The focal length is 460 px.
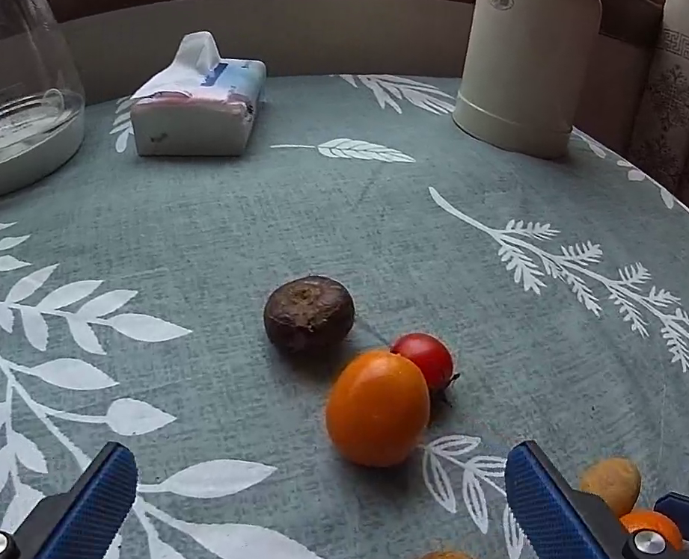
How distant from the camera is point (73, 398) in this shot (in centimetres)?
16.9

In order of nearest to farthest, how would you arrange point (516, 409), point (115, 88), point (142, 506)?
point (142, 506)
point (516, 409)
point (115, 88)

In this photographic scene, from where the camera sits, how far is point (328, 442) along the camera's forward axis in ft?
0.56

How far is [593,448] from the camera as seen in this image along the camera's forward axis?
17.3 cm

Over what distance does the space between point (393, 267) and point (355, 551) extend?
154 millimetres

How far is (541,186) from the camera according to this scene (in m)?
0.35

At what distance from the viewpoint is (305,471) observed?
15.9cm

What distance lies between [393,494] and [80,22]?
588 millimetres

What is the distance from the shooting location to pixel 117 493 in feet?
0.30

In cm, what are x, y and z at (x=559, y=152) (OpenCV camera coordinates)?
(21.7, -13.1, 41.8)

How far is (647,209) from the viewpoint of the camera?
0.35m

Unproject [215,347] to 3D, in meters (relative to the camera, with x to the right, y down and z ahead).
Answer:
(-0.058, 0.030, 0.201)

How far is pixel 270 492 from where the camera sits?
0.497 ft

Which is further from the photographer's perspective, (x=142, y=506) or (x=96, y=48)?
(x=96, y=48)

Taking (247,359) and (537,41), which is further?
(537,41)

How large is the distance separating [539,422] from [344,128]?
30.5 centimetres

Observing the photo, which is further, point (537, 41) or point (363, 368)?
point (537, 41)

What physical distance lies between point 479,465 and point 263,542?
0.288 feet

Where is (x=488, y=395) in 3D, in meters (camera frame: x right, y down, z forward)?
(0.064, 0.050, 0.193)

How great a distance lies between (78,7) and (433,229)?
0.50m

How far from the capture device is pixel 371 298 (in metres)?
0.23

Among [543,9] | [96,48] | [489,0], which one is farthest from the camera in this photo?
[96,48]

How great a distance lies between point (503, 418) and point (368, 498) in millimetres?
70
